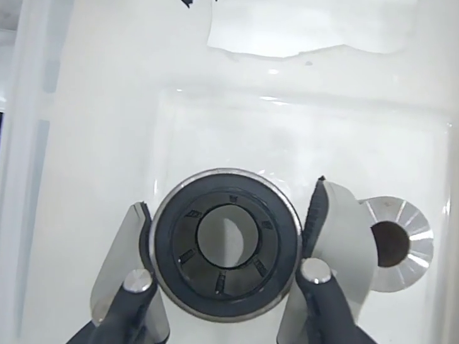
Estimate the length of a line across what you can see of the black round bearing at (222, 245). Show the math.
True span ~ 5.1 cm
Endpoints: (150, 245), (300, 245)
Apparent span = 300 - 150 = 150 px
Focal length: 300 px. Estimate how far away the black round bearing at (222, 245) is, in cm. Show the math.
Depth = focal length * true span / apparent span = 300 * 5.1 / 150 = 10.2 cm
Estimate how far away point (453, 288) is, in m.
0.154
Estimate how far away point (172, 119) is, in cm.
16.9
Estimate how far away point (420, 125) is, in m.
0.164
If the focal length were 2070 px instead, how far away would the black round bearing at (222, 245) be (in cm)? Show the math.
Depth = focal length * true span / apparent span = 2070 * 5.1 / 150 = 70.4 cm
